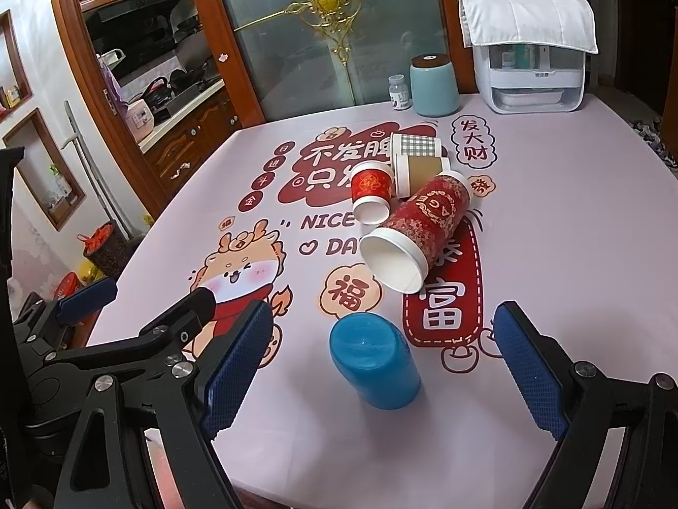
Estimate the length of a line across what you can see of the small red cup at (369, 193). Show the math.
True size ≈ 6.0 cm
Opposite edges: (351, 193), (391, 193)
Size in pixels = 391 − 351 = 40 px
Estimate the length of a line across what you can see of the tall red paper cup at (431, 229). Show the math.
True size ≈ 16.5 cm
Opposite edges: (375, 277), (469, 198)
Size in pixels = √((469 − 375)² + (277 − 198)²) = 123 px
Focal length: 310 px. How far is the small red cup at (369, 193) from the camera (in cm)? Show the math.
Distance from the camera = focal length × true size / size in pixels = 310 × 6.0 / 40 = 46.5 cm
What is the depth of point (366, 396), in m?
0.252
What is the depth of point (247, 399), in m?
0.302
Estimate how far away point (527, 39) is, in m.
0.506
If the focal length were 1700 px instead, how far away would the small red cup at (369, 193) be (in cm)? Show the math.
Distance from the camera = focal length × true size / size in pixels = 1700 × 6.0 / 40 = 255.0 cm
